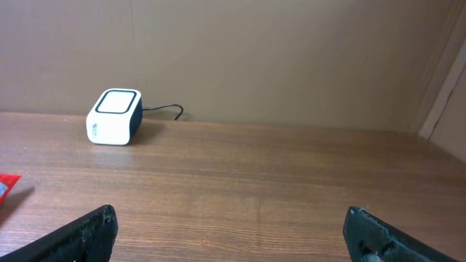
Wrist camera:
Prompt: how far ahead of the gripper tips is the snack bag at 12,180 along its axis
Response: 20.5 centimetres

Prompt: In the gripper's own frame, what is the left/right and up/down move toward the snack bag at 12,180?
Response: 32.0 centimetres to the left, then 13.7 centimetres down

